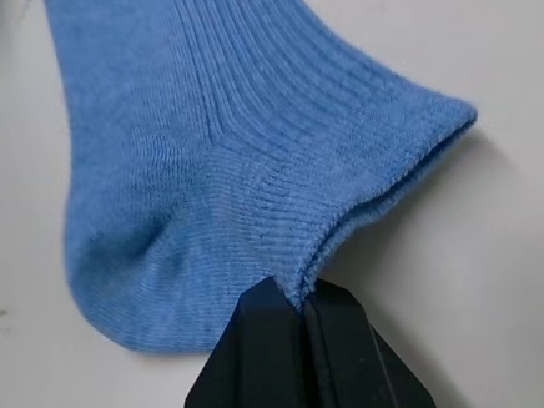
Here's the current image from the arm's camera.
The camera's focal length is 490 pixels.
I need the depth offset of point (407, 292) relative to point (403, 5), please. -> -1.0 inches
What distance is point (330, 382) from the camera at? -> 2.5 inches
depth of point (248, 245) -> 4.1 inches
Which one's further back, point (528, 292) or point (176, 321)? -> point (176, 321)
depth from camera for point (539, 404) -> 3.3 inches
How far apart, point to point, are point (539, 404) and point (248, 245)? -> 2.4 inches
